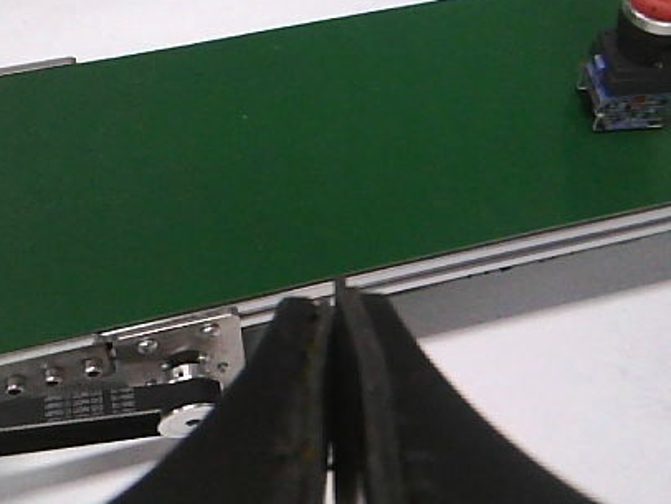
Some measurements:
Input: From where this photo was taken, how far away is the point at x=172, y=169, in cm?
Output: Roughly 35.5 centimetres.
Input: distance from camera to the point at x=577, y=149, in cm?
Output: Roughly 35.8 centimetres.
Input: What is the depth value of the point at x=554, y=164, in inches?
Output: Roughly 13.9 inches.
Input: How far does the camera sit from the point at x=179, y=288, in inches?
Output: Roughly 12.7 inches.
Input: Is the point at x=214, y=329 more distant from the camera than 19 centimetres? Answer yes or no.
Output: Yes.
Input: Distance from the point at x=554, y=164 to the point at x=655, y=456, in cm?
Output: Roughly 13.0 centimetres.
